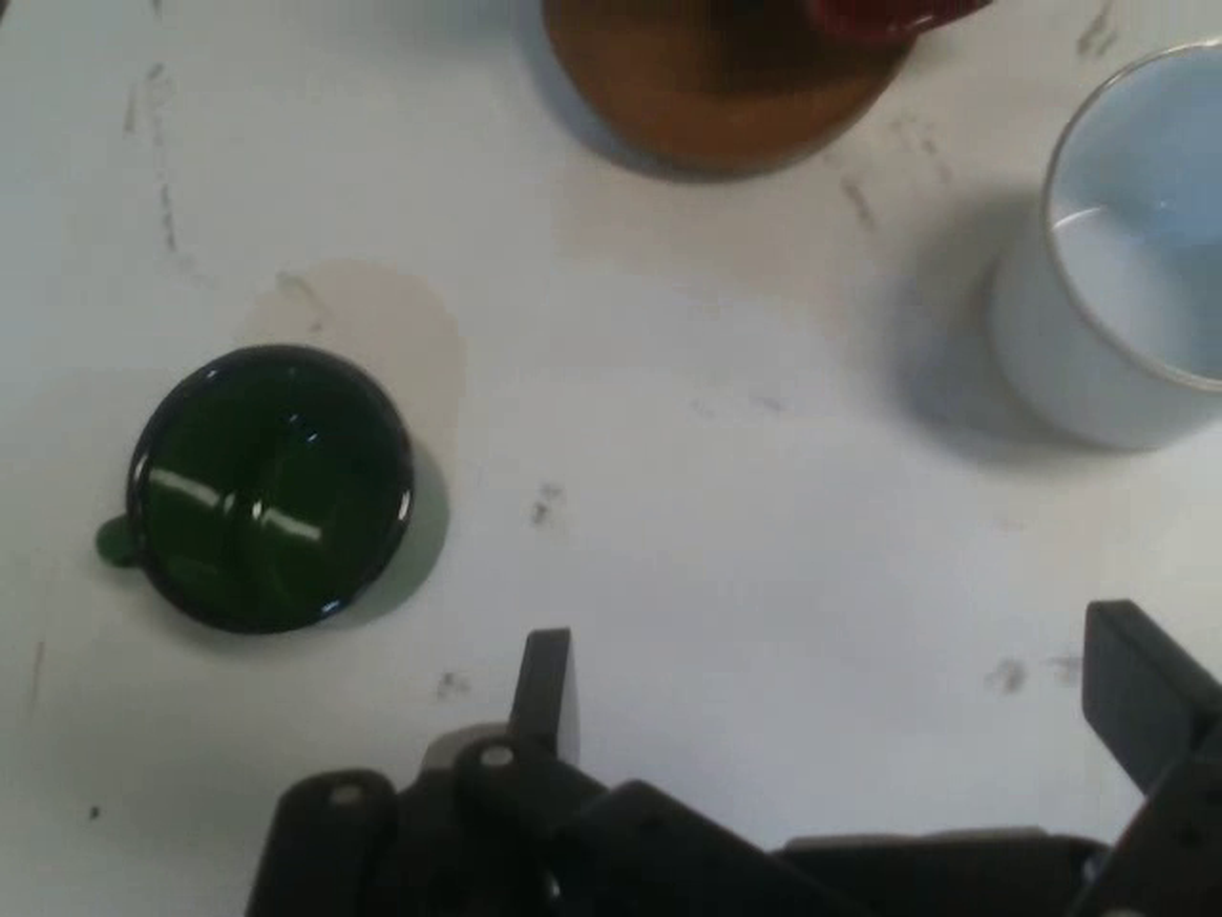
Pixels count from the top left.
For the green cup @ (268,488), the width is 9 centimeters.
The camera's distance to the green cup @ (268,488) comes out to 40 centimeters.
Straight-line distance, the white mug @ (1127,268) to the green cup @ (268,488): 30 centimeters.
